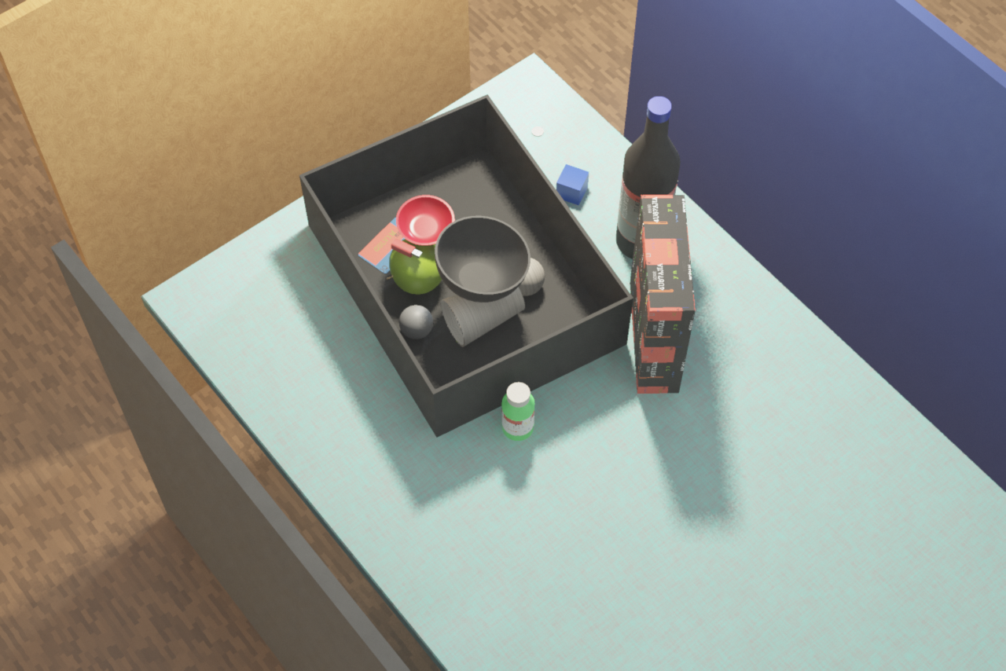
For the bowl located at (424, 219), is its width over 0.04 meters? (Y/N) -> Y
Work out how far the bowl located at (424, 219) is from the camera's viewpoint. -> about 2.18 meters
